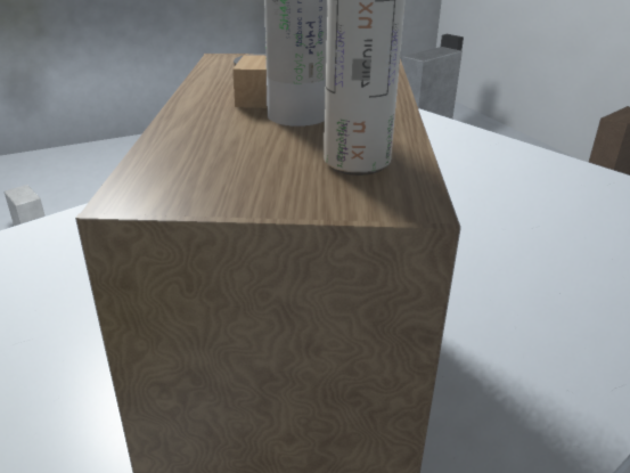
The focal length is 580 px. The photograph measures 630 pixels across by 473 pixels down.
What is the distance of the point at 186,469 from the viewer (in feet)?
1.70

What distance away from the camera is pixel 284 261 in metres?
0.40

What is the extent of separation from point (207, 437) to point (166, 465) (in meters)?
0.06

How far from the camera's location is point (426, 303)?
412 millimetres

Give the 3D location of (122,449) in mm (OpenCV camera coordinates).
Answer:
(-236, 261, 697)

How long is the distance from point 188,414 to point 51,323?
51.7 centimetres

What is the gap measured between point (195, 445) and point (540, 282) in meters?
0.72

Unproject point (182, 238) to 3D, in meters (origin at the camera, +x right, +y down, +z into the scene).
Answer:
(-0.091, 0.002, 0.391)

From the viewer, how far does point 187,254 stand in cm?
39.8

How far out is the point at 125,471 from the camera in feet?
2.20

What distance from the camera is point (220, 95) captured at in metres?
0.62

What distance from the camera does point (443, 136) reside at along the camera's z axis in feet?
5.20

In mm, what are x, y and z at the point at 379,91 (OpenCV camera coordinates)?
(46, -103, 413)

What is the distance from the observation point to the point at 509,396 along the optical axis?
79.3cm

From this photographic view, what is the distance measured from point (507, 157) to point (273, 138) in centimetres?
108.6

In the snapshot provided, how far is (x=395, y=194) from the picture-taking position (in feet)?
1.39

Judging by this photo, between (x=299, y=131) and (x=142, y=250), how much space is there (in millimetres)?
197

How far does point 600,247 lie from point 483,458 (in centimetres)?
57.7
